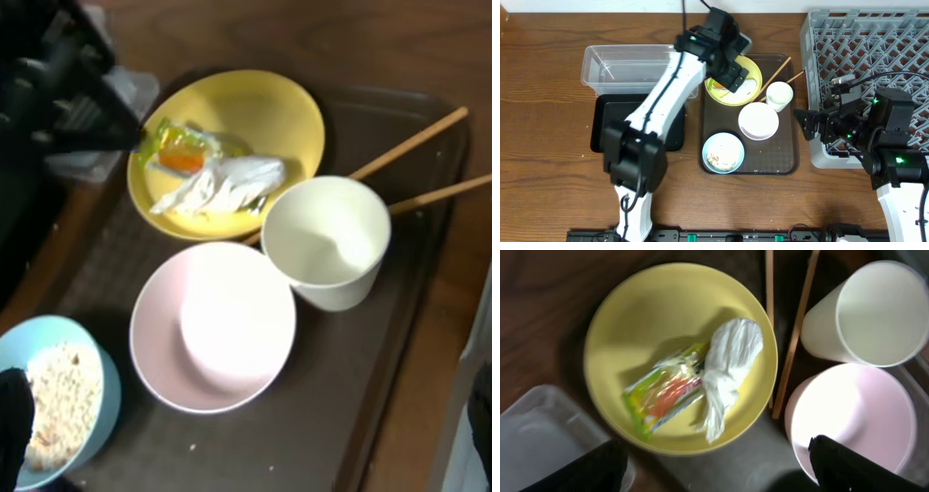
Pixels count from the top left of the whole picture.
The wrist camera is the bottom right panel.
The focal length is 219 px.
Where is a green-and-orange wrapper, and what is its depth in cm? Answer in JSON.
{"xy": [664, 393], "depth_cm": 20.9}
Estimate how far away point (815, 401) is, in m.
0.233
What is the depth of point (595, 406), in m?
0.223
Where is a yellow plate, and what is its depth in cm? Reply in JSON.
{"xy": [651, 320], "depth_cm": 22.5}
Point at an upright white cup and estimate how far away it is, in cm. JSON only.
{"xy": [875, 314], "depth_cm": 18.7}
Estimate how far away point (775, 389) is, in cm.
23.5
